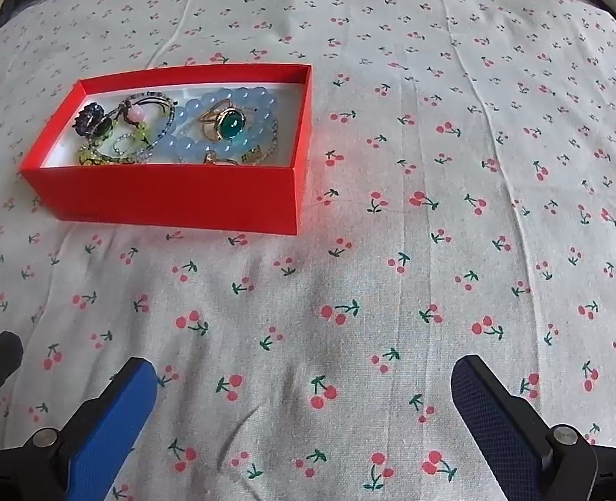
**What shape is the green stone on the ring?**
Oval

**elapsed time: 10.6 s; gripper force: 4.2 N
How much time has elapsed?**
The elapsed time is 10.6 s.

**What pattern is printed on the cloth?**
The cloth has a pattern of small red cherries with green stems and leaves.

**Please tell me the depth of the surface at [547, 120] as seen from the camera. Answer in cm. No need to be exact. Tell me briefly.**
26cm.

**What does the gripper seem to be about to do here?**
Handle the jewelry or its container

